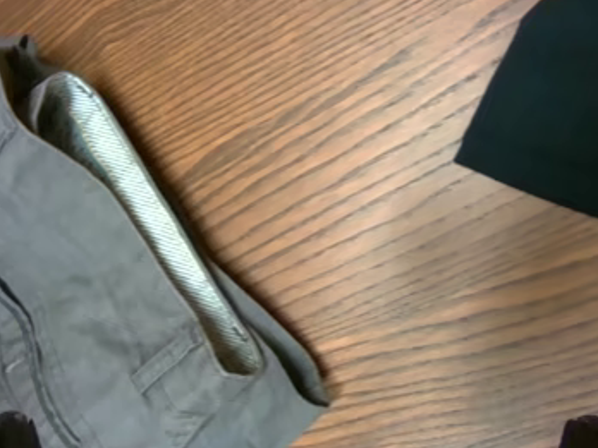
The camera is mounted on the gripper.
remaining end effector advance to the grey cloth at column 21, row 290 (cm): 21.7
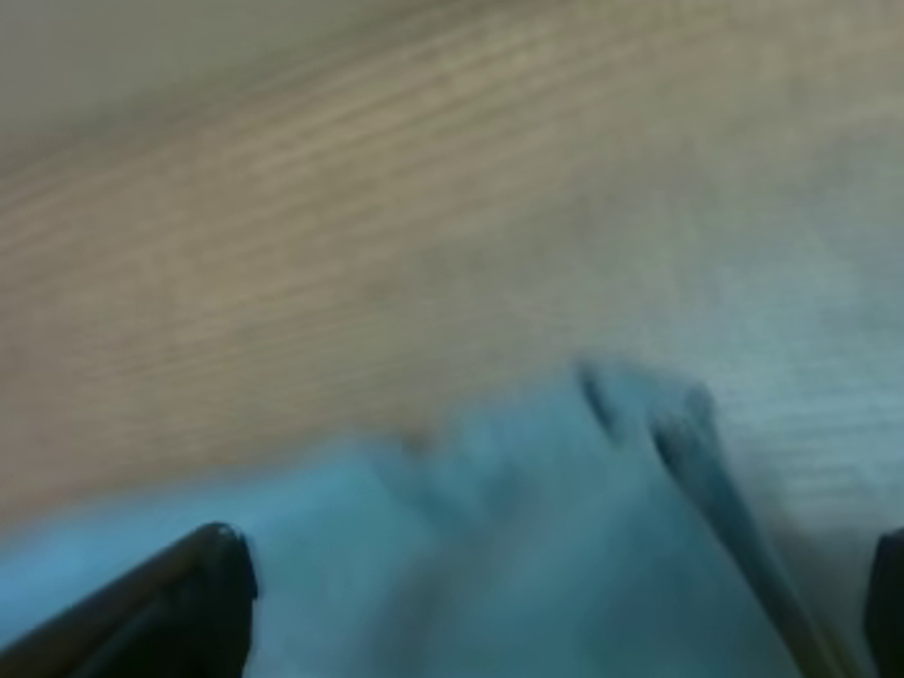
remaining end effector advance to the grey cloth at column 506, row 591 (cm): 6.2
